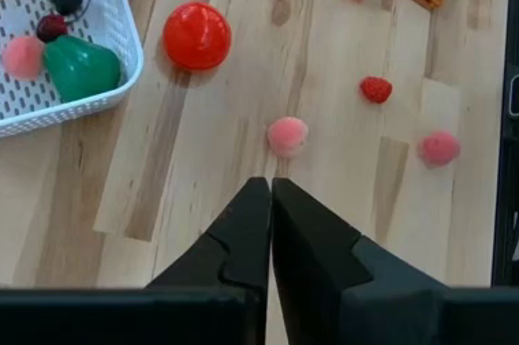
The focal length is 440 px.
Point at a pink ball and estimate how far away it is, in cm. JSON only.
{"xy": [290, 131], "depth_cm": 36.1}
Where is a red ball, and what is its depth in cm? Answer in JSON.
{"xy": [195, 29], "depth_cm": 34.1}
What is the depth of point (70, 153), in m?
0.34
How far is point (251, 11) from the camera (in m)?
0.40
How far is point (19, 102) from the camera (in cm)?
33.0
